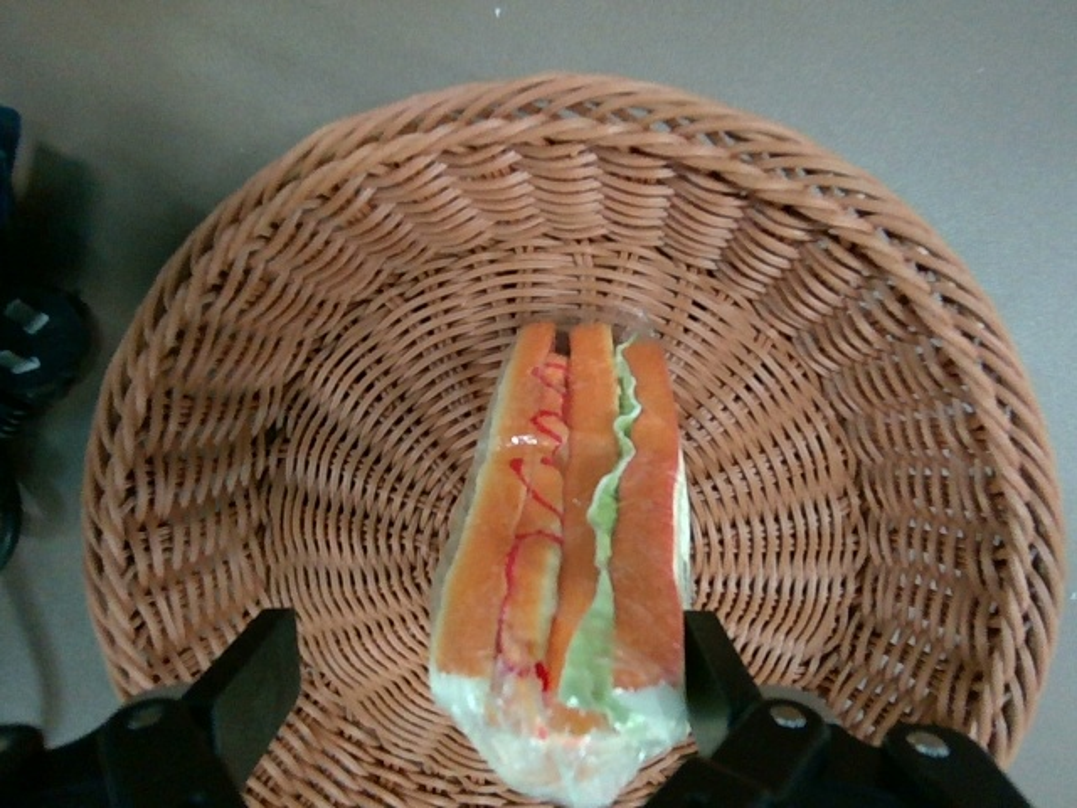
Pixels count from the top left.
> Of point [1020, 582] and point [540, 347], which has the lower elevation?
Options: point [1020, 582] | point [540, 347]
point [540, 347]
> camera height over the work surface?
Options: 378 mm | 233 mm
233 mm
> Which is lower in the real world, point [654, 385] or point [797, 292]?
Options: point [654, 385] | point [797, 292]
point [797, 292]
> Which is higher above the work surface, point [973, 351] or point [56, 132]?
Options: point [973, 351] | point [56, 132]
point [973, 351]
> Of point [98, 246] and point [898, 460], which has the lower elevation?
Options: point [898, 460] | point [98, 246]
point [98, 246]
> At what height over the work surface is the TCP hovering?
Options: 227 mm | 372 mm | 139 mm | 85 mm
85 mm
